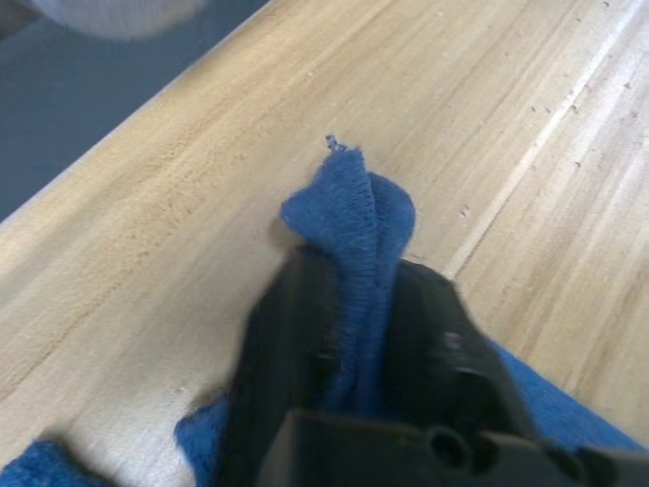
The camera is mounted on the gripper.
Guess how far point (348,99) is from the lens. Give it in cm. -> 14.6 centimetres
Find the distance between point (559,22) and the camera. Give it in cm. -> 16.3 centimetres
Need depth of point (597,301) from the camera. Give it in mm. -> 124 millimetres
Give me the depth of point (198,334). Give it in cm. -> 11.4 centimetres
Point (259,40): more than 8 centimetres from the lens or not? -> yes
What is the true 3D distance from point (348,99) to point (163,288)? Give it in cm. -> 9.2 centimetres
